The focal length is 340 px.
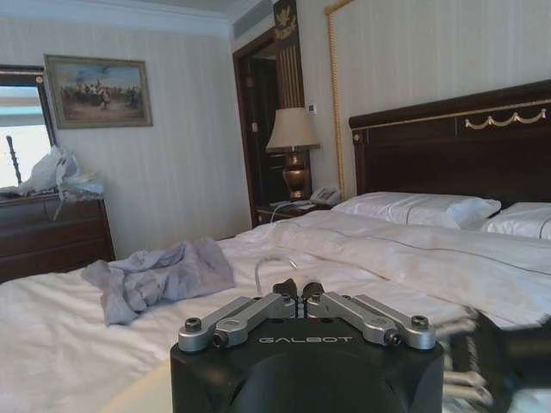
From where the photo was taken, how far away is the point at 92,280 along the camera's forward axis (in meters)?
1.210

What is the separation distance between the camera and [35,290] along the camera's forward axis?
1.162m

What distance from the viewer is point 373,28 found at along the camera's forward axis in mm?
2097

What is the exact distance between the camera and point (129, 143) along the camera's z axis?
310.0 cm

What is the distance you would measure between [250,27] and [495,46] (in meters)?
2.263

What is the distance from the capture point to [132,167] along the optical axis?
3.134 meters

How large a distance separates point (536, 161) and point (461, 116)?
0.404 m

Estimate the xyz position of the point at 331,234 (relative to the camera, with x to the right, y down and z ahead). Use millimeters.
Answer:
(215, 91, 1345)

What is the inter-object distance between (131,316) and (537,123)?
1.741 metres

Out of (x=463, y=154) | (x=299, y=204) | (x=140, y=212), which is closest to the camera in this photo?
(x=463, y=154)

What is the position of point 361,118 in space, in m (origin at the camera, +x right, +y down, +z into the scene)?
(0.551, -0.607, 2.211)

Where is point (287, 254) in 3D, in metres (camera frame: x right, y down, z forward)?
(0.046, 0.171, 1.360)

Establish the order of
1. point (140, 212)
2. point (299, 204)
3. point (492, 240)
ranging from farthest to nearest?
point (140, 212), point (299, 204), point (492, 240)

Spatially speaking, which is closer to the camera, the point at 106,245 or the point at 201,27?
the point at 106,245

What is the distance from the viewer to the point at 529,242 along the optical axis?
38.41 inches

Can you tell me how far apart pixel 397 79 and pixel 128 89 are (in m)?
2.310

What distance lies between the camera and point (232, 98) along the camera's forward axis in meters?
3.604

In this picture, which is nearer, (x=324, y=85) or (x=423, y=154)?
(x=423, y=154)

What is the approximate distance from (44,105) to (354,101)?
2411mm

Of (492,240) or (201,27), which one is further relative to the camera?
(201,27)

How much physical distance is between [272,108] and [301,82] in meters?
0.819

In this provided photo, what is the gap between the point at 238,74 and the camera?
3.506m

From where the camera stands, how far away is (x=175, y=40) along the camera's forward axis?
3.231 meters
